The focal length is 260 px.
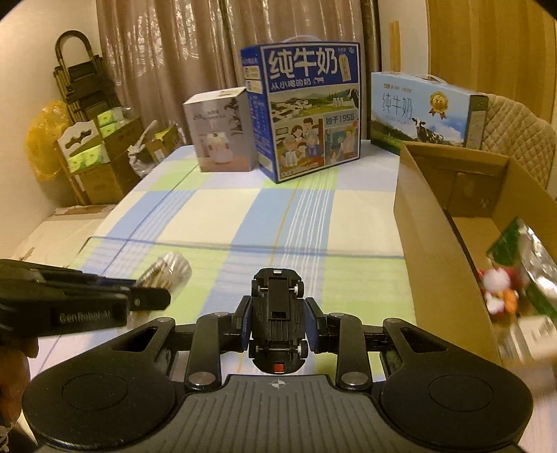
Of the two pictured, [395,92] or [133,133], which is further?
[133,133]

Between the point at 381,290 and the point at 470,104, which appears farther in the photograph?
the point at 470,104

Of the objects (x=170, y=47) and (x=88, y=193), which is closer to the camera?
(x=88, y=193)

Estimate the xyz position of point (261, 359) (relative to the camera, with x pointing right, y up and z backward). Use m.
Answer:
(-0.007, -0.056, -0.115)

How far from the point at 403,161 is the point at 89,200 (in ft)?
5.013

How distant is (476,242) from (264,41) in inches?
58.30

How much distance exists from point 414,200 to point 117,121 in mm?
1562

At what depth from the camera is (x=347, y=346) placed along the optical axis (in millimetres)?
73

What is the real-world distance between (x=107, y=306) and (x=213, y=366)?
0.323 feet

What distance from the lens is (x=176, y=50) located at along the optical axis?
4.109ft

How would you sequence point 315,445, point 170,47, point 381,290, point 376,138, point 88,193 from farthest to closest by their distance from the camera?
point 170,47 → point 88,193 → point 376,138 → point 381,290 → point 315,445

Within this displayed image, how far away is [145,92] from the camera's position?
1465 millimetres

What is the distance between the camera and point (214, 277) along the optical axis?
35.3 centimetres

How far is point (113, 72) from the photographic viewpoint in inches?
55.20

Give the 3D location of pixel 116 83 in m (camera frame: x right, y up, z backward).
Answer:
(-1.248, 1.219, -1.461)

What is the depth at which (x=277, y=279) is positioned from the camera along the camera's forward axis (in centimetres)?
14.5

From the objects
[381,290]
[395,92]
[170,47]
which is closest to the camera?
[381,290]

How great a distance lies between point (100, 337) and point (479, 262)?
0.552 meters

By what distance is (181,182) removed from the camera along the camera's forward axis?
23.18 inches

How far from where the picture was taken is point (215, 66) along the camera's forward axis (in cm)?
132.1

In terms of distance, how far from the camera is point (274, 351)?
11.6cm

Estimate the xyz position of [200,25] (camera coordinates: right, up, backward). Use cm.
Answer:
(-46.5, 130.3, -112.8)

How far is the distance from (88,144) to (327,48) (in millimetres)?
1370
